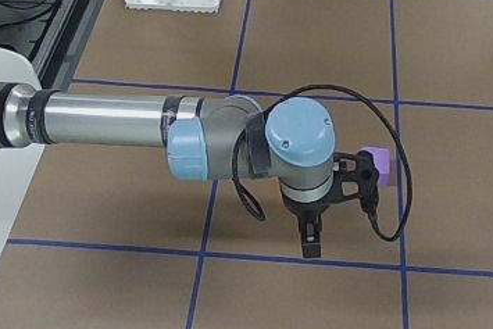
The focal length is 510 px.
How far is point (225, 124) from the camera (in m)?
0.596
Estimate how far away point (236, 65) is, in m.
1.298
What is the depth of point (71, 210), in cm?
106.9
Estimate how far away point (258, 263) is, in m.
1.007
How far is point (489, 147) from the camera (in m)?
1.159
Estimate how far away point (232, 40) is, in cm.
134.4
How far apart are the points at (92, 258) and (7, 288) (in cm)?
15.9
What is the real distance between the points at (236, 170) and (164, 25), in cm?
88.4
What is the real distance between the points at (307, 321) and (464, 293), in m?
0.303
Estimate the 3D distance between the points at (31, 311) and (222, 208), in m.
0.397
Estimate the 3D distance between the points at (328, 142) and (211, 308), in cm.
55.1
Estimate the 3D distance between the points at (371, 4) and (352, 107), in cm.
36.1
